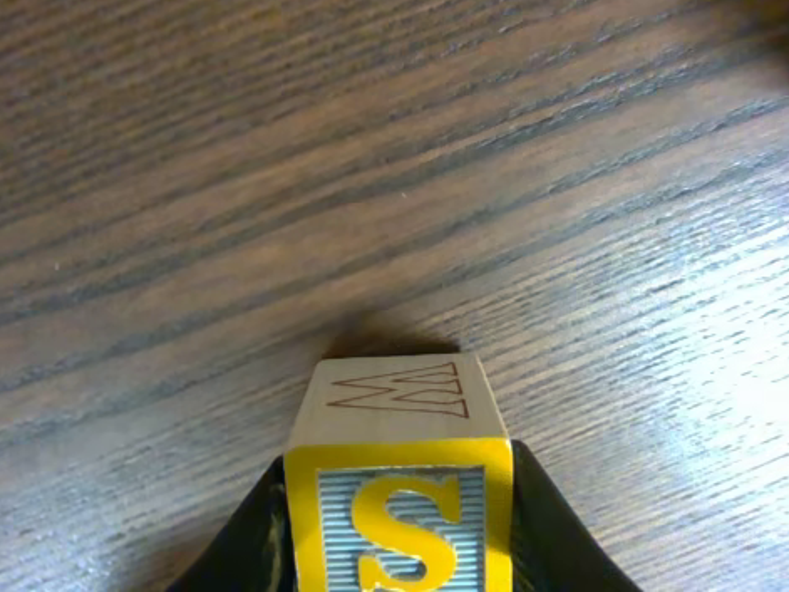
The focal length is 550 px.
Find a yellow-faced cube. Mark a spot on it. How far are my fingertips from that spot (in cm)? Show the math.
Where the fingertips would meet: at (384, 483), depth ≈ 9.5 cm
Yellow-faced cube: at (397, 456), depth ≈ 6.8 cm
Forward = object depth - fingertip depth = 6.8 - 9.5 = -2.7 cm
Right of the fingertips ≈ 0.2 cm
Down from the fingertips ≈ -1.3 cm
Total distance = sqrt(forward^2 + right^2 + down^2) = sqrt((-2.7)^2 + 0.2^2 + (-1.3)^2) = 3.0 cm
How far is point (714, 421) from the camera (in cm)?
10.9
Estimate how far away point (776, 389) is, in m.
0.109
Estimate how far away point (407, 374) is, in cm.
9.1
